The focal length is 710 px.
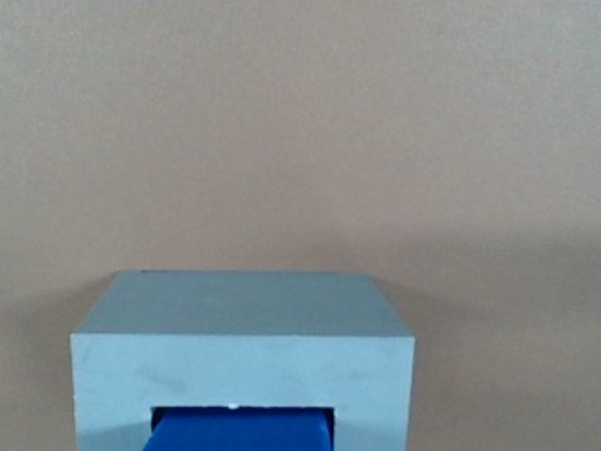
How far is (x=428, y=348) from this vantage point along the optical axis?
273mm

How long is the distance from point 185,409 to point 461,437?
0.442 feet

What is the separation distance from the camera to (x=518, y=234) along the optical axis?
26.9 centimetres

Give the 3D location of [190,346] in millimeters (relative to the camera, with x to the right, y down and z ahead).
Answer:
(-28, 32, 181)

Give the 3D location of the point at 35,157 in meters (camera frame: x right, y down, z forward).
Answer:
(-0.093, -0.024, 0.250)

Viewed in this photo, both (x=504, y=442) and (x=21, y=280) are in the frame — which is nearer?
(x=21, y=280)

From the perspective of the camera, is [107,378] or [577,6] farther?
[577,6]

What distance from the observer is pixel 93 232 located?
0.838ft

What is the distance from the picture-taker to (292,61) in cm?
25.3

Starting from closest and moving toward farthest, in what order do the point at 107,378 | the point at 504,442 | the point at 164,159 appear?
the point at 107,378
the point at 164,159
the point at 504,442

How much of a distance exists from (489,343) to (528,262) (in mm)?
34

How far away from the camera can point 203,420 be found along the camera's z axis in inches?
7.22

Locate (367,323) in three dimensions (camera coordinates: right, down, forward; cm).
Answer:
(1.9, 2.8, 20.1)

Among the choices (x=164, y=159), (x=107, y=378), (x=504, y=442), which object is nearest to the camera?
(x=107, y=378)

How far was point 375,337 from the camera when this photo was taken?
18.7 cm

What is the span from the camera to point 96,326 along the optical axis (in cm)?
18.5

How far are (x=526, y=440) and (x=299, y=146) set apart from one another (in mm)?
150

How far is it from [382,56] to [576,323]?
12.6 centimetres

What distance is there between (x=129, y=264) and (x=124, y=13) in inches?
3.38

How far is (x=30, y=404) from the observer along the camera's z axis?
10.32 inches

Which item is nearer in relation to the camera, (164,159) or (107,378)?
(107,378)

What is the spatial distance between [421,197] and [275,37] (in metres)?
0.077

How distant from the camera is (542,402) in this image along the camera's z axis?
28.0 centimetres
